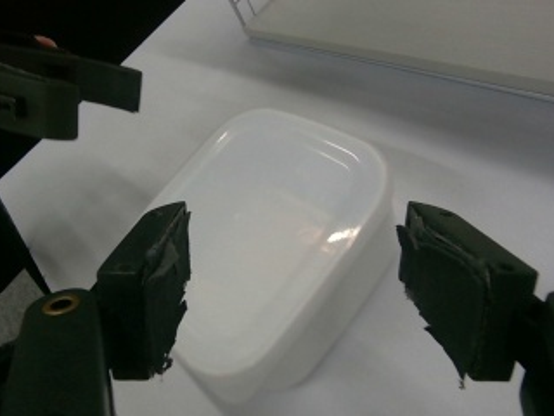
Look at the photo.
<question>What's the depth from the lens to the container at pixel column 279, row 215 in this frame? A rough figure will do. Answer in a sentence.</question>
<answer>I'd estimate 172 mm.</answer>
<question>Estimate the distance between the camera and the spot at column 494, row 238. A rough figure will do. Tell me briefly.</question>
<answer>Somewhere near 192 mm.</answer>
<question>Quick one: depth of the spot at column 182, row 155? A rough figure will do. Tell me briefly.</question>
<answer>Maybe 323 mm.</answer>
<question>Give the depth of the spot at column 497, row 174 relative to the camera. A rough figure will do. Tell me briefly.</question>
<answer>Roughly 208 mm.</answer>
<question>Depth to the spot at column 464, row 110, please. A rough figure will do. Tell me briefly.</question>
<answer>236 mm or so.</answer>
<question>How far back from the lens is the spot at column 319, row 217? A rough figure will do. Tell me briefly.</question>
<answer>Close to 163 mm.</answer>
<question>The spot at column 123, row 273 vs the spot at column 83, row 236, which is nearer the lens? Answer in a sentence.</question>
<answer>It's the spot at column 123, row 273.</answer>
